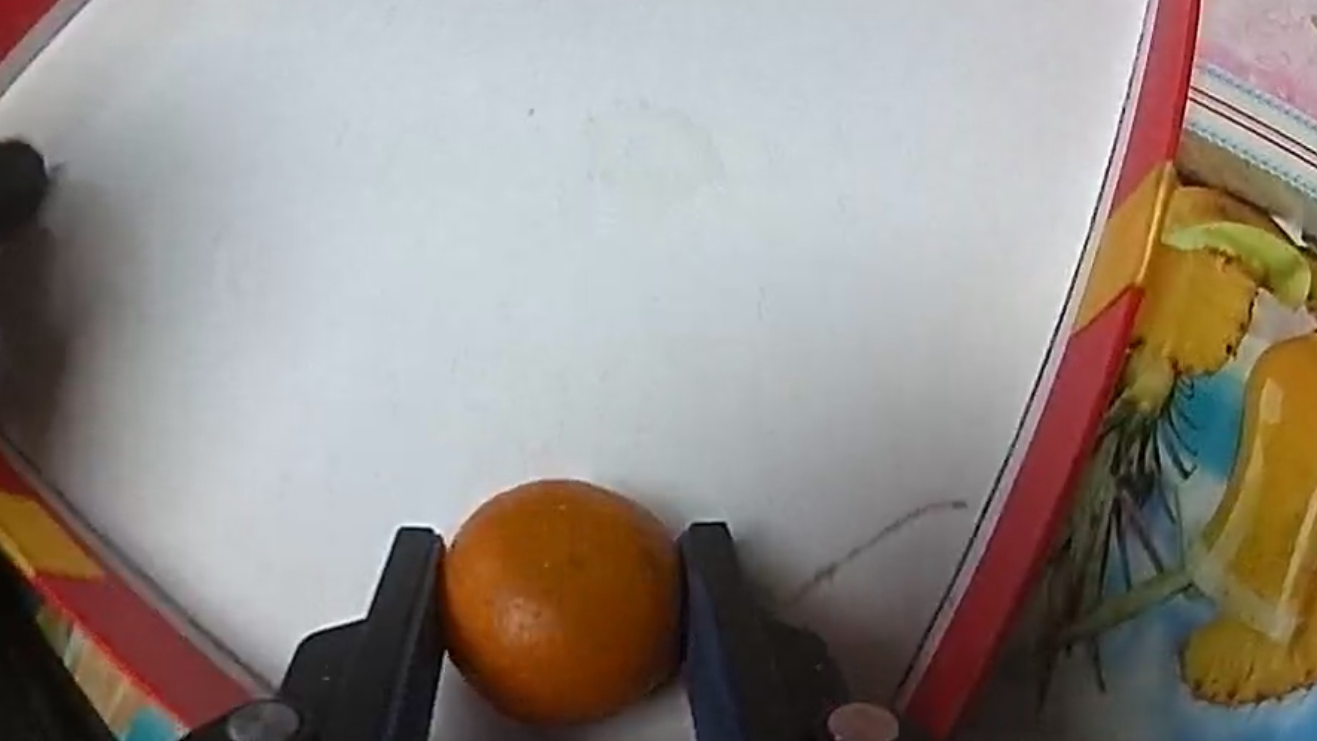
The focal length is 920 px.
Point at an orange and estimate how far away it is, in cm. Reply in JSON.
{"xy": [561, 579], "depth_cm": 10.3}
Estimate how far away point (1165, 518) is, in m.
0.116
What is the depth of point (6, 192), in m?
0.170
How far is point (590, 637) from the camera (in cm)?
10.1
